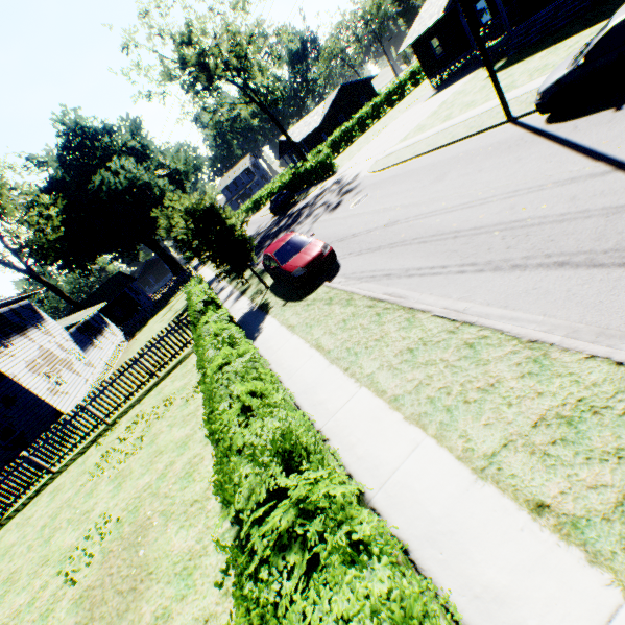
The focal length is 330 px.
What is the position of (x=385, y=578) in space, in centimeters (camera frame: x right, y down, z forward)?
(43, 158, 195)

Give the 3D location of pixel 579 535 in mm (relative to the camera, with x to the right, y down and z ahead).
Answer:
(2285, 1909, 2805)

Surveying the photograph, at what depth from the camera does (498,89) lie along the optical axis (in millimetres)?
11529

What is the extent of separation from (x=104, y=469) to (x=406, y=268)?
39.8 ft

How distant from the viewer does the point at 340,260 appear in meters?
12.4

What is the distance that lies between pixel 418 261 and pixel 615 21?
697 centimetres

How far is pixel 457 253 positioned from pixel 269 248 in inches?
324

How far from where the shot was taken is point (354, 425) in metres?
5.49

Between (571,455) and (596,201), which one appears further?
(596,201)

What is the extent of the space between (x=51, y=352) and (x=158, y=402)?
47.8 feet

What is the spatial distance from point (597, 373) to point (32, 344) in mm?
27769

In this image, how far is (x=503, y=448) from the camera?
3727mm

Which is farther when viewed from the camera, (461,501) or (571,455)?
(461,501)

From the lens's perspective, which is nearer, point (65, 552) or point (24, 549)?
point (65, 552)

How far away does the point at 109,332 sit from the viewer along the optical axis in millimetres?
34068

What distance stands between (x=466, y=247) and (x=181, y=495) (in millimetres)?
8477

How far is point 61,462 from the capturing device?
15.7 meters

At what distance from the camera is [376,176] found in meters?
19.5

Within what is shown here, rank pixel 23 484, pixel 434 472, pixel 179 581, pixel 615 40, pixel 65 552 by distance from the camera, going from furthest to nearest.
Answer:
1. pixel 23 484
2. pixel 65 552
3. pixel 615 40
4. pixel 179 581
5. pixel 434 472

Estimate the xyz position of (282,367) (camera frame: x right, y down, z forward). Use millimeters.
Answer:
(-780, 1442, 8682)

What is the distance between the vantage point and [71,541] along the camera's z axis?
918 cm

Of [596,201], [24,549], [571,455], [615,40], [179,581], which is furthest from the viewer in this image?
[24,549]

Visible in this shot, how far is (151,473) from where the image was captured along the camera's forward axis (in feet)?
30.0
